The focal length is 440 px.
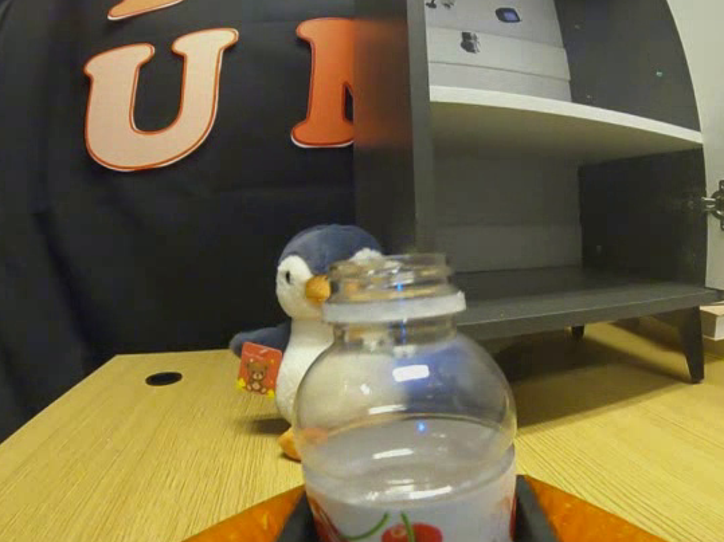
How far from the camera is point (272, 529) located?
0.11m

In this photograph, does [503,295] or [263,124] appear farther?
[263,124]

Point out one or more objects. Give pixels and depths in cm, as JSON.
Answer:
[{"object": "table", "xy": [92, 476], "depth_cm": 32.2}, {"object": "plush penguin", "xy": [306, 295], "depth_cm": 38.5}, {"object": "cabinet", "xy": [521, 114], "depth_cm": 33.4}, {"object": "bottle", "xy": [410, 476], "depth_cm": 9.7}]

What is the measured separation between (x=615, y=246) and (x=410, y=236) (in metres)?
0.41

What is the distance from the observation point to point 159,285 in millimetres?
737

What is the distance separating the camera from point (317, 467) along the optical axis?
0.354ft

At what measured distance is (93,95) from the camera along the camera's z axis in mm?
654

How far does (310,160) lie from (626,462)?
704 mm

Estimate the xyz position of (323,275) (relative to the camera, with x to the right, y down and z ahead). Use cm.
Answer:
(-3.5, 0.5, 37.7)

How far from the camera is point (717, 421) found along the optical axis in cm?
31.6

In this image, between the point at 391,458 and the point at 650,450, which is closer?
the point at 391,458

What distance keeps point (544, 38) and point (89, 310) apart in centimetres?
100.8

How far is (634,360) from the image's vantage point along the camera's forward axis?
533mm

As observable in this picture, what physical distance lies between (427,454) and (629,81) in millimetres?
624

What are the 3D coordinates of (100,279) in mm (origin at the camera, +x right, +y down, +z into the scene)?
(-506, 12, 718)

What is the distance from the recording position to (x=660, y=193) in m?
0.45

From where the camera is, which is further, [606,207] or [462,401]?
[606,207]

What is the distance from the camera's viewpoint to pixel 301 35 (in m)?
0.70
